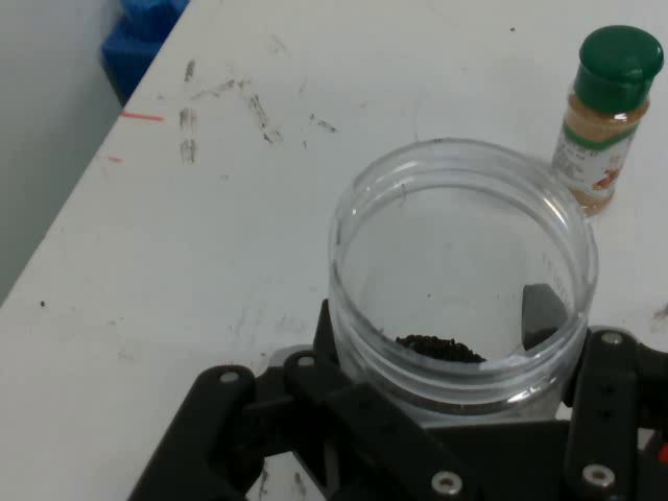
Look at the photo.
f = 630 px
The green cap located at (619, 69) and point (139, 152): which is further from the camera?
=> point (139, 152)
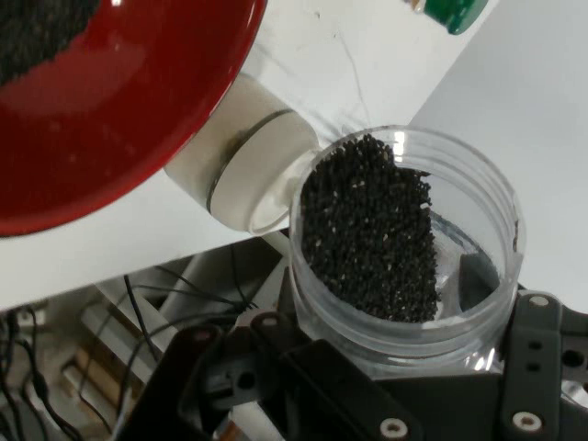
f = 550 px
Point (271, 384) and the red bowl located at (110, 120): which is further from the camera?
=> the red bowl located at (110, 120)
